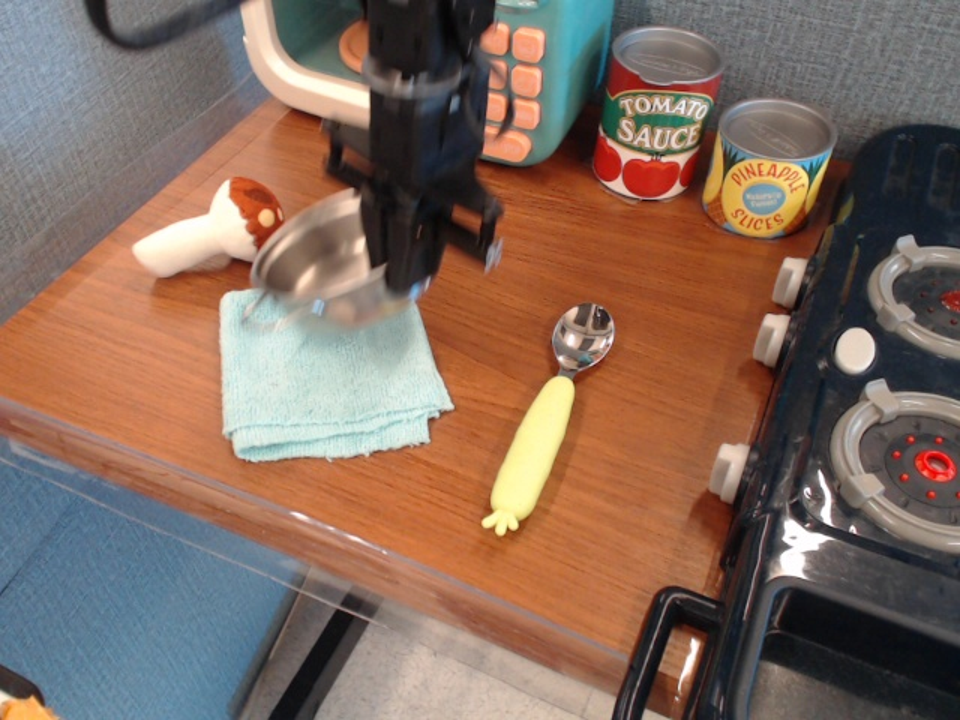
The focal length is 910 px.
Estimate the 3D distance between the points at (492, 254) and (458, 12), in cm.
9.9
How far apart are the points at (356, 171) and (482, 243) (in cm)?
7.6
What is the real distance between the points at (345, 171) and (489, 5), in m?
0.104
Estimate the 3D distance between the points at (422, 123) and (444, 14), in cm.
4.3
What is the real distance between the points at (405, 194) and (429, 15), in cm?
9.2
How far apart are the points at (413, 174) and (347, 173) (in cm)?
5.3
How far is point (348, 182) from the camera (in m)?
0.423
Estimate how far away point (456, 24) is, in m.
0.339
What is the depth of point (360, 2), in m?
0.350
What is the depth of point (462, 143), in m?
0.393
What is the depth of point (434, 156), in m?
0.382
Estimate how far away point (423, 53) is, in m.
0.345
